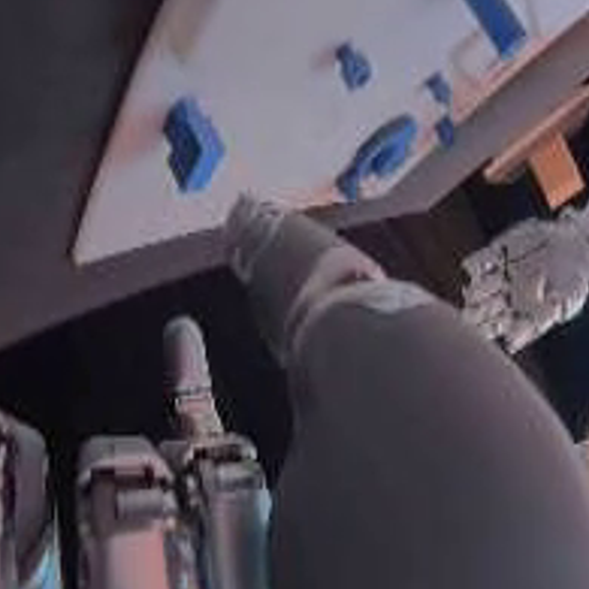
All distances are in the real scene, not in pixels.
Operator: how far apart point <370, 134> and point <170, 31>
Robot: 187 mm
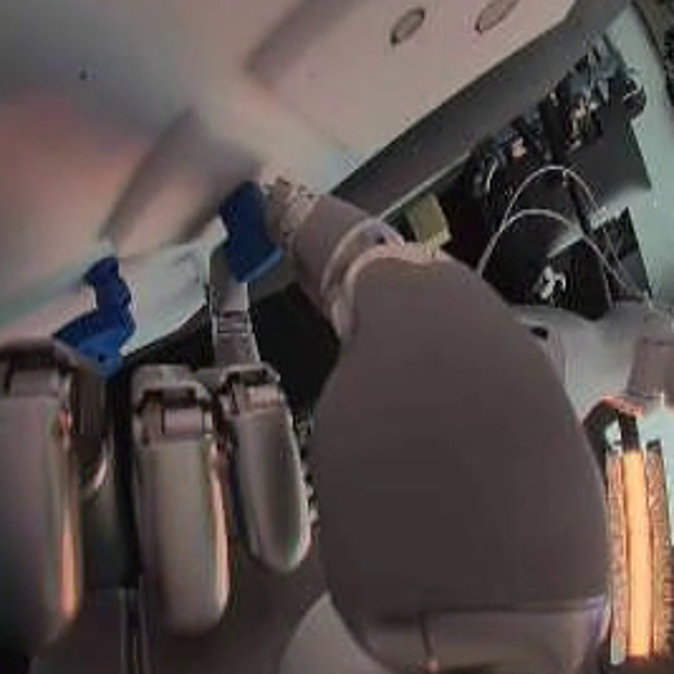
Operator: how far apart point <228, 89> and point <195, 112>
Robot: 10 mm
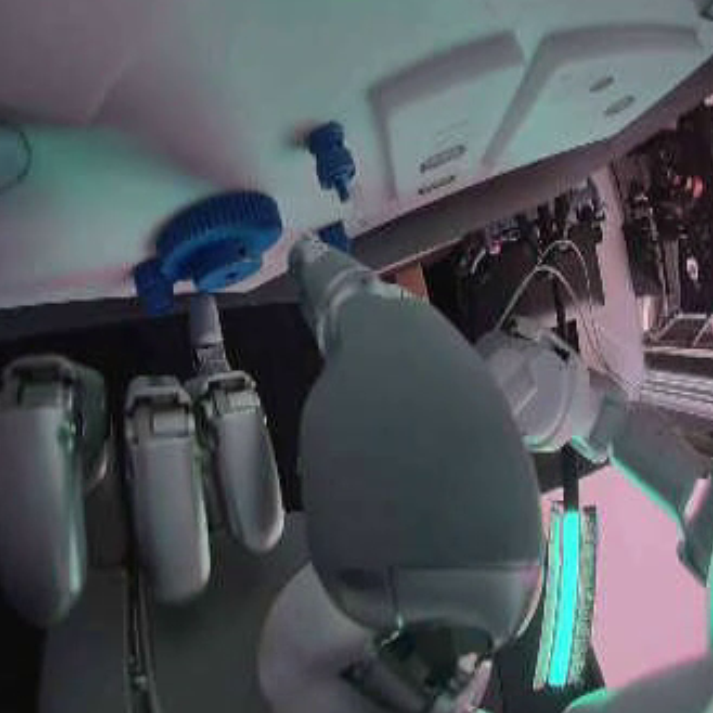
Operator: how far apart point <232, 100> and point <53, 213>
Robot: 63 mm
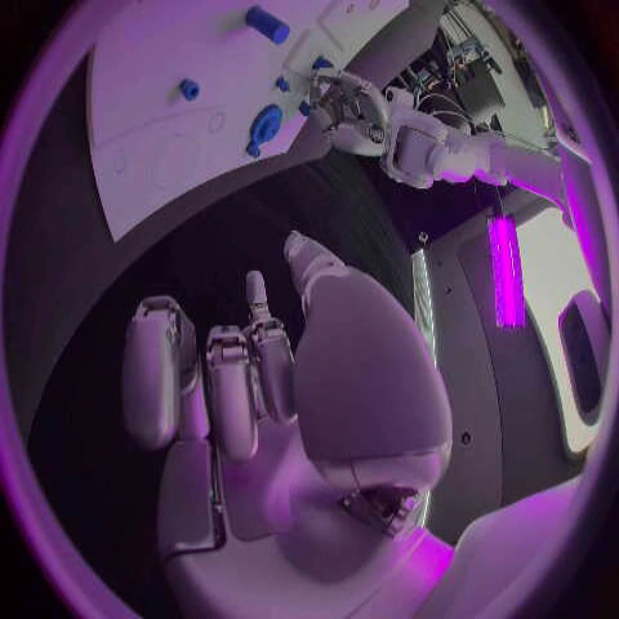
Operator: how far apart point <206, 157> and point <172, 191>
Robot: 60 mm
